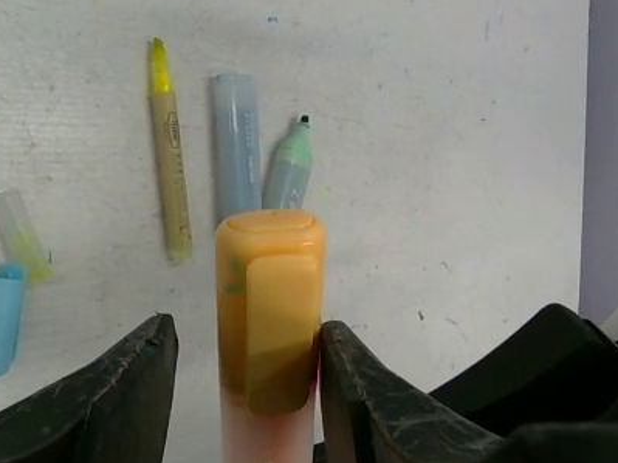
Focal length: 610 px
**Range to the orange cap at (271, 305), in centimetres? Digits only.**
12.9

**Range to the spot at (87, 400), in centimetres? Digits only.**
8.9

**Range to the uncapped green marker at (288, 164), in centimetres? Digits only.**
33.9

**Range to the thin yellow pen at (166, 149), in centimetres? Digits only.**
28.9

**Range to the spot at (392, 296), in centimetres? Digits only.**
42.8

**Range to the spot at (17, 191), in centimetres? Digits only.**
24.8

